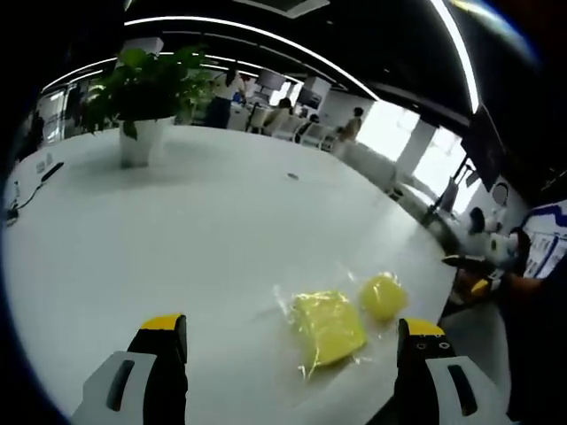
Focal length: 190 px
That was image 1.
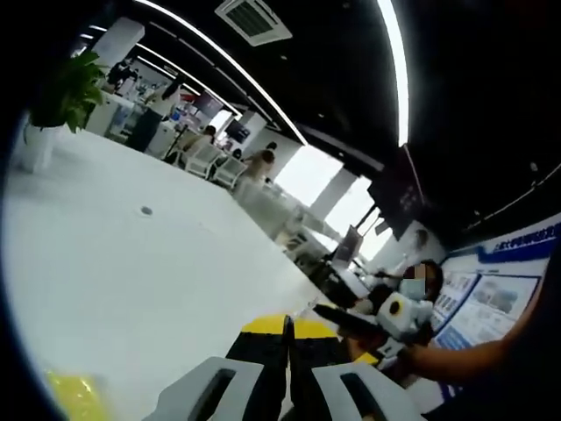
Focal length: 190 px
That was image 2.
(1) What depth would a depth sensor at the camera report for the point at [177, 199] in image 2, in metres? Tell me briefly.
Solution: Its depth is about 0.62 meters.
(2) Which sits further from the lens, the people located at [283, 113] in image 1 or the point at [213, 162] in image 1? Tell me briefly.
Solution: The people located at [283, 113] in image 1 is further.
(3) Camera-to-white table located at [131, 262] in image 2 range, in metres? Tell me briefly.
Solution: Maybe 0.26 meters.
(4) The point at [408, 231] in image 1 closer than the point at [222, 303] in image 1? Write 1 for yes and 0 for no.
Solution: 0
